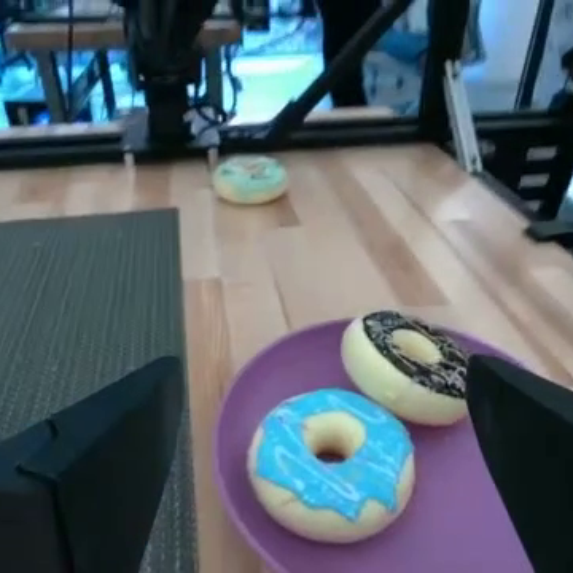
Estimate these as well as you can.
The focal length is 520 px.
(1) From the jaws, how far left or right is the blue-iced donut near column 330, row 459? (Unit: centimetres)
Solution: 1.4cm right
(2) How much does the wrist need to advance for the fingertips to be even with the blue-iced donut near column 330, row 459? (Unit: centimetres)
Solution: around 12.6cm
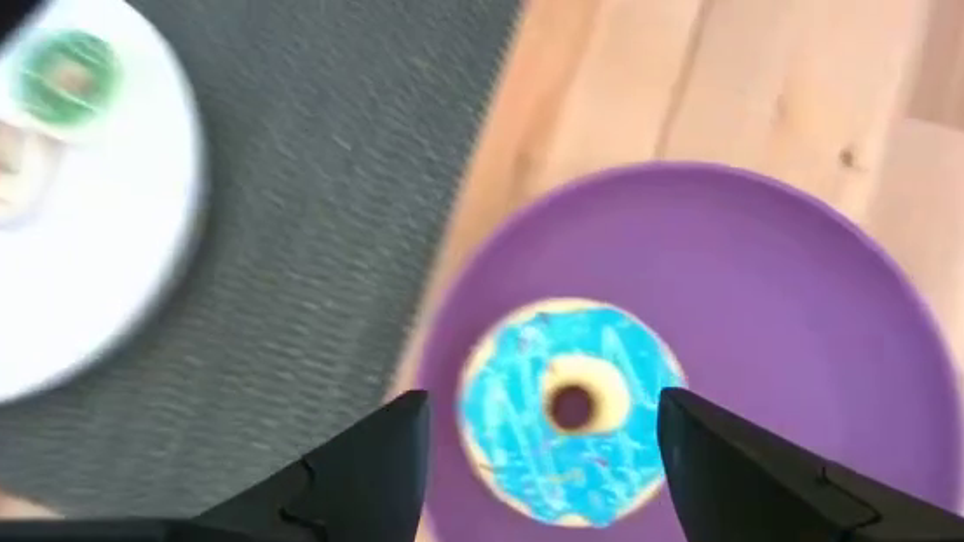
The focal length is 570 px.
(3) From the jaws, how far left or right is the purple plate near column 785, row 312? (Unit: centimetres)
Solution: 10.3cm right
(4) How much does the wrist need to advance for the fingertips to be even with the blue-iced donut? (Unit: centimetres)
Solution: around 8.5cm
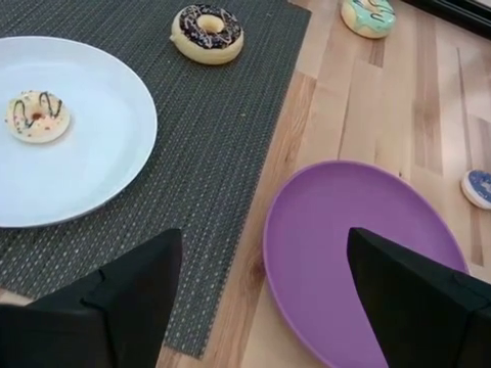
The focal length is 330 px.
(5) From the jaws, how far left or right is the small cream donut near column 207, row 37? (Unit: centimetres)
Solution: 4.5cm left
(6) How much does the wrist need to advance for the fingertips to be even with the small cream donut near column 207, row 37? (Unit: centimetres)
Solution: around 29.8cm
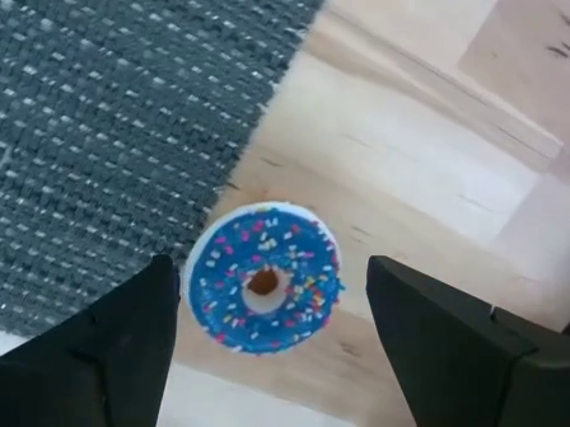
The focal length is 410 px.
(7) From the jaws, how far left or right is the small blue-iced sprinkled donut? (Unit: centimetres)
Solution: 0.4cm left
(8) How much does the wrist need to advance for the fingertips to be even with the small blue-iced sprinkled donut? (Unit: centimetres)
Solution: around 1.4cm
